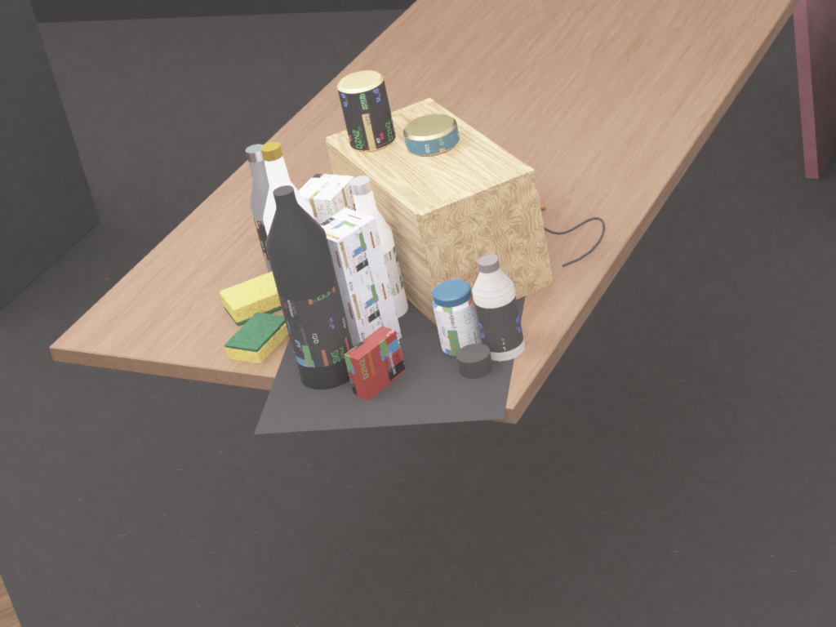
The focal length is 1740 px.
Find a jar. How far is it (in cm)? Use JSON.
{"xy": [455, 315], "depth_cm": 251.7}
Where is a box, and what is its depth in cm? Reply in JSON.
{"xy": [361, 273], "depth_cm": 253.7}
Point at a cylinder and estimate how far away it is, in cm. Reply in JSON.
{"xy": [474, 361], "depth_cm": 249.3}
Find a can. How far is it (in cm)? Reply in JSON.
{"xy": [431, 135], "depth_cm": 266.7}
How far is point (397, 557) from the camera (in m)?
3.516
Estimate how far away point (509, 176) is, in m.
2.580
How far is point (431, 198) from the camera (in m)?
2.567
